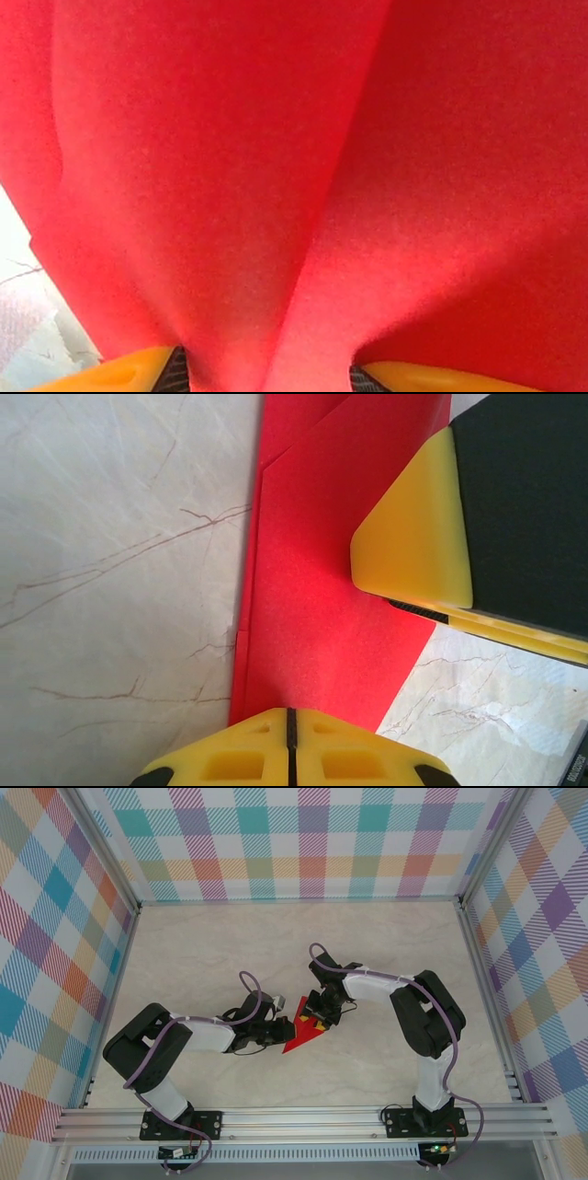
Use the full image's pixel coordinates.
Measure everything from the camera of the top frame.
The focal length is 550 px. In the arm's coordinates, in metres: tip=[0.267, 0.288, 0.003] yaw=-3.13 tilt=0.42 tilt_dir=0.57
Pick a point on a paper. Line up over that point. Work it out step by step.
Paper: pixel (292, 110)
Where the gripper would land: (280, 373)
Offset right in the image ≈ 0.003 m
Offset up in the image ≈ 0.056 m
Image right, in the arm's axes = (cos(yaw), sin(yaw)) = (cos(-3.13), sin(-3.13)) = (-1.000, -0.012)
Image up, in the arm's axes = (-sin(yaw), cos(yaw)) = (0.012, -1.000)
Move = offset right × image right + offset up × image up = 0.003 × (-1.000, -0.012) + 0.056 × (0.012, -1.000) = (-0.002, -0.056) m
Goal = tip + move = (0.267, 0.288) + (-0.002, -0.056) = (0.265, 0.232) m
Distance to move = √((-0.002)² + (-0.056)²) = 0.056 m
Lined up to begin with (within 0.02 m)? 0.056 ≥ 0.02, so no
